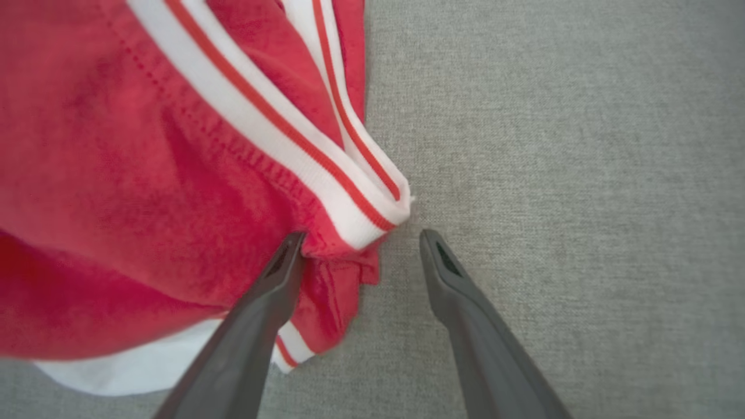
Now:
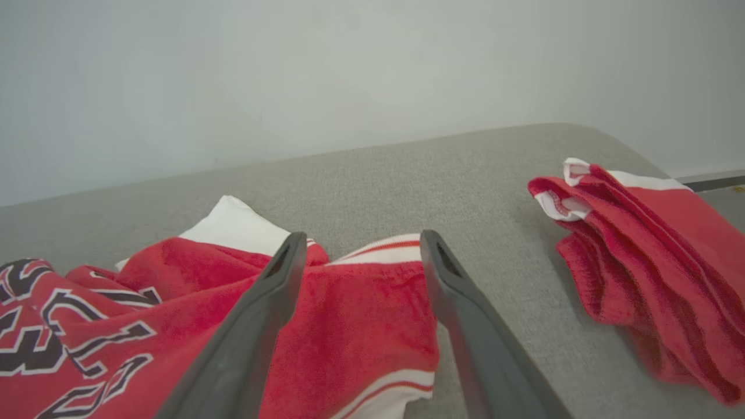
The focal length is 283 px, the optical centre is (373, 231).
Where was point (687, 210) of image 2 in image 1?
out of view
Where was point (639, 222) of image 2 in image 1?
out of view
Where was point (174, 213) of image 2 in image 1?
out of view
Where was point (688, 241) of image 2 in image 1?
out of view
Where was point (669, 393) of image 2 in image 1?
out of view
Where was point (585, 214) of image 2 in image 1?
out of view
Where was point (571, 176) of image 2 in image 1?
out of view
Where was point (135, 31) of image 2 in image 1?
out of view
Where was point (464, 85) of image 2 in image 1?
out of view
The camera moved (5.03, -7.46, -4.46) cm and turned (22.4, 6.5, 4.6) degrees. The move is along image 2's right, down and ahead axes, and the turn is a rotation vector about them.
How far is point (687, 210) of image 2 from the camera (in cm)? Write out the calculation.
Match in image 1: out of view, so can't triangulate
Depth by eye ≈ 19.6 cm
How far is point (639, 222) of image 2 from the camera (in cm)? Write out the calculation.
Match in image 1: out of view, so can't triangulate
Depth by eye ≈ 16.0 cm
